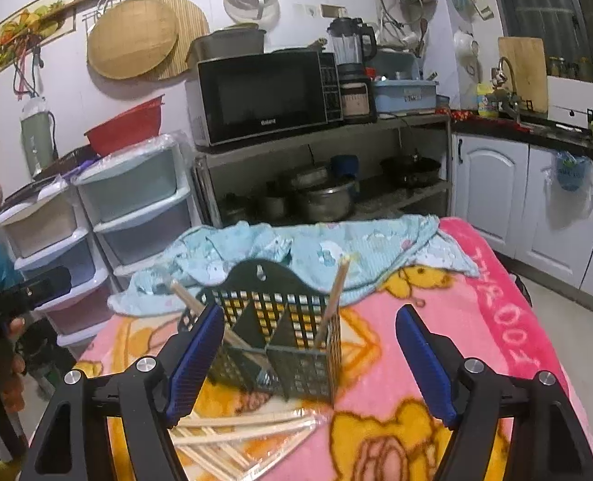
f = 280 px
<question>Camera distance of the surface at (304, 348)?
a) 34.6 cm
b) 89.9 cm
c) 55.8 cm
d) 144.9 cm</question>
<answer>a</answer>
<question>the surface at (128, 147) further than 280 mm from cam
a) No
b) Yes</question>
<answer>b</answer>
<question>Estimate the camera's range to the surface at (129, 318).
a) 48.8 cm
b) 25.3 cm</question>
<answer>a</answer>
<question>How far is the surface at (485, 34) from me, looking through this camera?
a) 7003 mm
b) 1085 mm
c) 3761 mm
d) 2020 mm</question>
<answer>b</answer>
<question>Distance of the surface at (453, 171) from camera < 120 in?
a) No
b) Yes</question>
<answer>b</answer>
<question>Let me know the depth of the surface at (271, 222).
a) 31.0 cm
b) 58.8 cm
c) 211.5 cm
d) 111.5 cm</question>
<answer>d</answer>
